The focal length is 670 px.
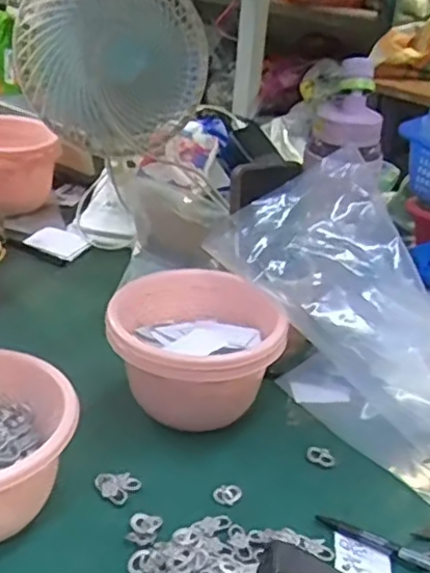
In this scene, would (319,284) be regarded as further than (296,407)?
No

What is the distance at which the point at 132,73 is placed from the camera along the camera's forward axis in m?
0.778

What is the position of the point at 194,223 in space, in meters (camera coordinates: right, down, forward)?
(-0.025, -0.077, 0.839)

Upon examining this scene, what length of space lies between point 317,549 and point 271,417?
0.155 meters

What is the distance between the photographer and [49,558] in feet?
1.493

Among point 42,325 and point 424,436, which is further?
point 42,325

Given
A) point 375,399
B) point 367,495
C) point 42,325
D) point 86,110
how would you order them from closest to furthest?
point 367,495, point 375,399, point 42,325, point 86,110

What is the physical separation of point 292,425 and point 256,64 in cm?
64.8

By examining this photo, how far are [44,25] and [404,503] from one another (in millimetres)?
611

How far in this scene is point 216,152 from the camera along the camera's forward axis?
3.198 ft

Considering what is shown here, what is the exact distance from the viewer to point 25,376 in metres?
0.506

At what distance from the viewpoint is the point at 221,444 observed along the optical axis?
22.35 inches

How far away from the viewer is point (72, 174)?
1.022 metres

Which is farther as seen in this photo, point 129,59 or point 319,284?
point 129,59

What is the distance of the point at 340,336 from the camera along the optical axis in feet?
1.802

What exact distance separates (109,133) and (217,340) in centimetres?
33.1

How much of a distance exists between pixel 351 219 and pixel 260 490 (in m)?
0.249

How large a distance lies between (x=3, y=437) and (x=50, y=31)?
46.9 cm

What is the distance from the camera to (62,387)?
1.607ft

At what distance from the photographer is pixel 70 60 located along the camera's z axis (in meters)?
0.766

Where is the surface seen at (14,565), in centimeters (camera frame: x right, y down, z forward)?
(-13.7, 19.0, 44.9)

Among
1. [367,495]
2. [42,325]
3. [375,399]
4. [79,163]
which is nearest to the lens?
[367,495]

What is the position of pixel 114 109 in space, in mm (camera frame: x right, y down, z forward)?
(-115, -204, 791)
